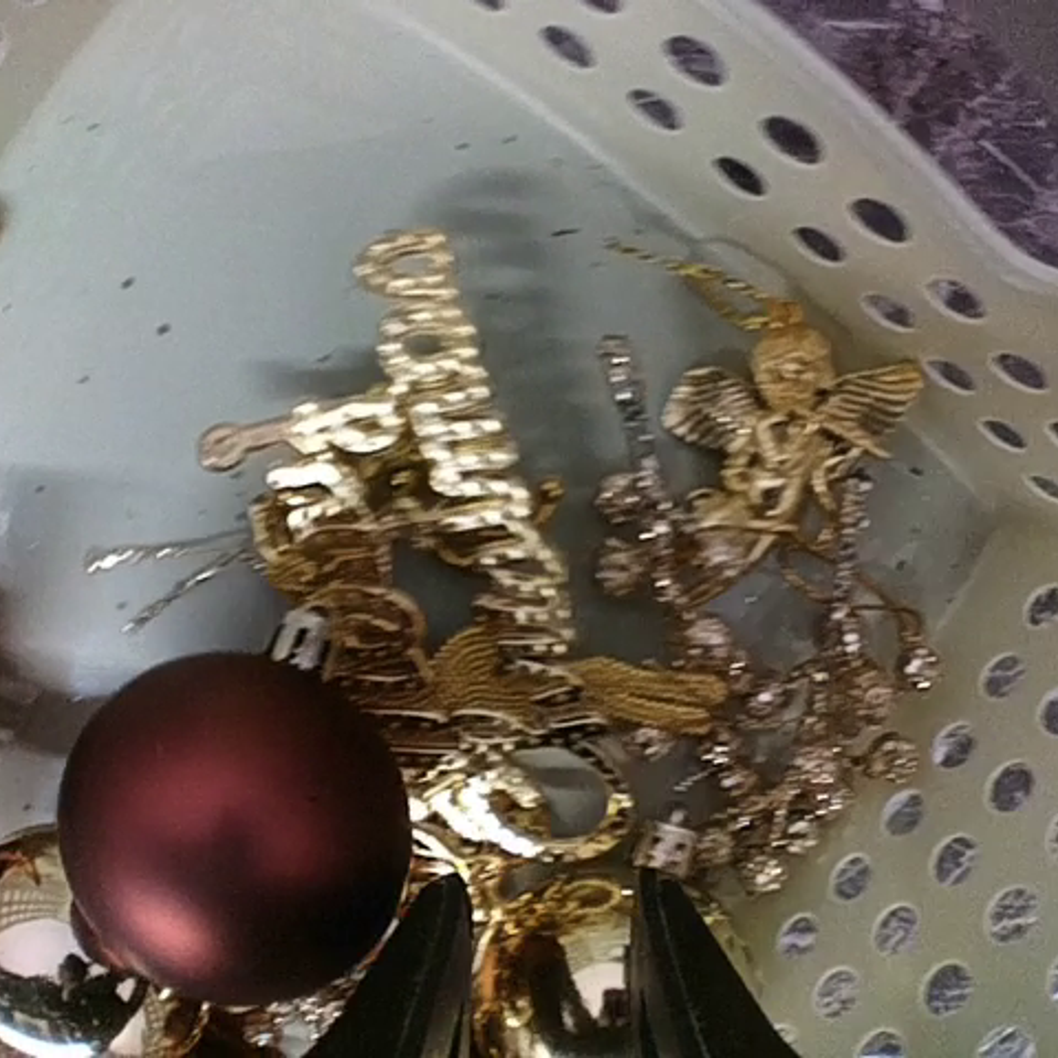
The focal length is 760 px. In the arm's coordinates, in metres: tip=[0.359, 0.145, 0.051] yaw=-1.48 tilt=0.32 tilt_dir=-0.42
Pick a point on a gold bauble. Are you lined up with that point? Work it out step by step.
Gold bauble: at (549, 970)
Where the gripper would land: (527, 825)
Offset right in the image ≈ 0.001 m
Offset up in the image ≈ -0.014 m
Image right, in the arm's axes = (cos(yaw), sin(yaw)) = (cos(-1.48), sin(-1.48)) = (0.091, -0.996)
Image up, in the arm's axes = (-sin(yaw), cos(yaw)) = (0.996, 0.091)
Move = offset right * image right + offset up * image up = 0.001 * (0.091, -0.996) + (-0.014) * (0.996, 0.091) = (-0.014, -0.002) m
Goal = tip + move = (0.359, 0.145) + (-0.014, -0.002) = (0.345, 0.143) m
Length of the move = sqrt((-0.014)^2 + (-0.002)^2) = 0.014 m
Lined up (within 0.02 m)? 0.014 < 0.02, so yes
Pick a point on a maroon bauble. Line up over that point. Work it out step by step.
Maroon bauble: at (234, 829)
Where the gripper would land: (527, 825)
Offset right in the image ≈ -0.037 m
Offset up in the image ≈ 0.022 m
Image right, in the arm's axes = (cos(yaw), sin(yaw)) = (cos(-1.48), sin(-1.48)) = (0.091, -0.996)
Image up, in the arm's axes = (-sin(yaw), cos(yaw)) = (0.996, 0.091)
Move = offset right * image right + offset up * image up = -0.037 * (0.091, -0.996) + 0.022 * (0.996, 0.091) = (0.019, 0.039) m
Goal = tip + move = (0.359, 0.145) + (0.019, 0.039) = (0.378, 0.184) m
Length of the move = sqrt(0.019^2 + 0.039^2) = 0.043 m
Lined up before the move (within 0.02 m)? 0.043 >= 0.02, so no
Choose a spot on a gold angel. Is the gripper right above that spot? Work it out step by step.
Gold angel: at (779, 430)
Where the gripper would land: (527, 825)
Offset right in the image ≈ 0.041 m
Offset up in the image ≈ 0.064 m
Image right, in the arm's axes = (cos(yaw), sin(yaw)) = (cos(-1.48), sin(-1.48)) = (0.091, -0.996)
Image up, in the arm's axes = (-sin(yaw), cos(yaw)) = (0.996, 0.091)
Move = offset right * image right + offset up * image up = 0.041 * (0.091, -0.996) + 0.064 * (0.996, 0.091) = (0.067, -0.035) m
Goal = tip + move = (0.359, 0.145) + (0.067, -0.035) = (0.426, 0.110) m
Length of the move = sqrt(0.067^2 + (-0.035)^2) = 0.076 m
Lined up (within 0.02 m)? 0.076 >= 0.02, so no
